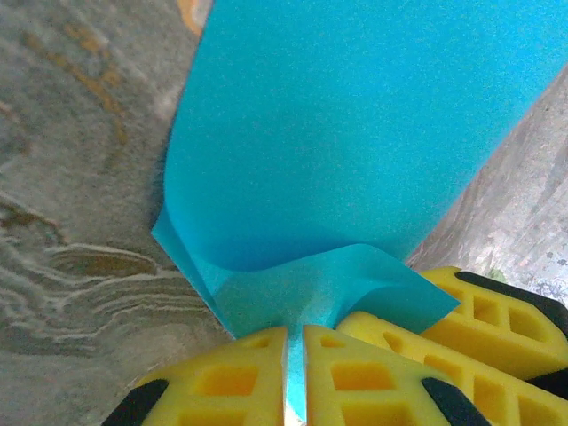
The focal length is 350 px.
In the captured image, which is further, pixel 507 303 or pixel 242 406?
pixel 507 303

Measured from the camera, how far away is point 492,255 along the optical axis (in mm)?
236

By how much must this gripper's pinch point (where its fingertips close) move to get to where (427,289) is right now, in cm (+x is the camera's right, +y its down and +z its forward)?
(3.9, -1.3, 0.8)

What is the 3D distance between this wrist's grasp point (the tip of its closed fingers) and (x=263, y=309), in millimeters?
17

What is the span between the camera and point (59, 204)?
0.04 m

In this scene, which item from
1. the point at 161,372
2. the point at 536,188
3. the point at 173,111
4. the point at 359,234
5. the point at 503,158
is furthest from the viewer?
the point at 536,188

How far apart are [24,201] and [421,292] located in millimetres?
97

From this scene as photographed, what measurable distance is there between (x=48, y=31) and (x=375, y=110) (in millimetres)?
56

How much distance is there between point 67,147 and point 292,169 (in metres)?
0.04

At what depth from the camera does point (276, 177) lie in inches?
2.54

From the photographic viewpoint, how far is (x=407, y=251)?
0.395 feet

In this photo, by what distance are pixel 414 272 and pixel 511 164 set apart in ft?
0.29

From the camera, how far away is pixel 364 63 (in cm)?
6.2

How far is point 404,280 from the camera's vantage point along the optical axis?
103mm

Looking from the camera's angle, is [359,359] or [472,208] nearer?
[359,359]

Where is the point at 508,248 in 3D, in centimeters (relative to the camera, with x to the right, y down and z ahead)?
(16.6, 2.6, 26.0)

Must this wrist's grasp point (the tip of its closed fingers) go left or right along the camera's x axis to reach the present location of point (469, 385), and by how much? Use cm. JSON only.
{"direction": "right", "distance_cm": 4.2}

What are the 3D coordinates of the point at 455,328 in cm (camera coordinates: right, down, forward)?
(5.0, 3.4, 10.3)

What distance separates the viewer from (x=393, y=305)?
107 millimetres

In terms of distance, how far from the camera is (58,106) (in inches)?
1.49

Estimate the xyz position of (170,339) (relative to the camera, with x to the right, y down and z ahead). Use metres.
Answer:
(-0.024, 0.026, 0.072)

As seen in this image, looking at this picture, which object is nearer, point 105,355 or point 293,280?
point 105,355

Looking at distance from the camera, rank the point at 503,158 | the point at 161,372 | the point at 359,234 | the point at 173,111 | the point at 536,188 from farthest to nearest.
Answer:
the point at 536,188 → the point at 503,158 → the point at 359,234 → the point at 161,372 → the point at 173,111

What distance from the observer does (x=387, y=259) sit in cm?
10.0

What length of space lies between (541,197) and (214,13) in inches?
10.40

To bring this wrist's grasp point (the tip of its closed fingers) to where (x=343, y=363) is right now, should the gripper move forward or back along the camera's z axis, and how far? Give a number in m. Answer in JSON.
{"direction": "back", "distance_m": 0.024}

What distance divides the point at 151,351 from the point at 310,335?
35 millimetres
